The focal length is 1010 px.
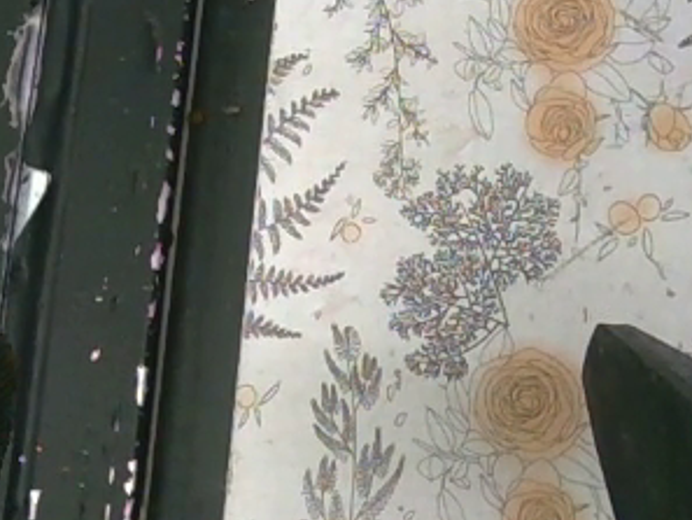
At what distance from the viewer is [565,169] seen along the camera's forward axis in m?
0.383

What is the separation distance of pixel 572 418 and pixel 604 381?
0.753ft

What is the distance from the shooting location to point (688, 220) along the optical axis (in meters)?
0.376

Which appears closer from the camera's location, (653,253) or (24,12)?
(653,253)

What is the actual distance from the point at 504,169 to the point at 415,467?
0.380 feet

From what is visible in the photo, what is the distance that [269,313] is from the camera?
0.383m

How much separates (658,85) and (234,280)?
0.178 m

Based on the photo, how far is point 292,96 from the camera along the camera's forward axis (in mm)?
395

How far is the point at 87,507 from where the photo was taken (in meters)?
0.376

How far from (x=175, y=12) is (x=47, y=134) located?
0.071m

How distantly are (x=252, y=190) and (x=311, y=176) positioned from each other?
0.023 metres

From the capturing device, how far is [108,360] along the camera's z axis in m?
0.384

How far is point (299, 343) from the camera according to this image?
38.1cm

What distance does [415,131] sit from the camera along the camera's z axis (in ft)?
1.278

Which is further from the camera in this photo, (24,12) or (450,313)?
(24,12)

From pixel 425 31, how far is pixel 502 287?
0.345ft

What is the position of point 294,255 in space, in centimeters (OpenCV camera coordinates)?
(-2.0, -0.2, 38.6)

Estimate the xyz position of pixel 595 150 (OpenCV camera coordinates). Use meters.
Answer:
(0.094, -0.042, 0.383)

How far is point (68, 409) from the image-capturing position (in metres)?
0.383

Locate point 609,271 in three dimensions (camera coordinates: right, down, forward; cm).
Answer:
(9.7, 0.4, 37.6)
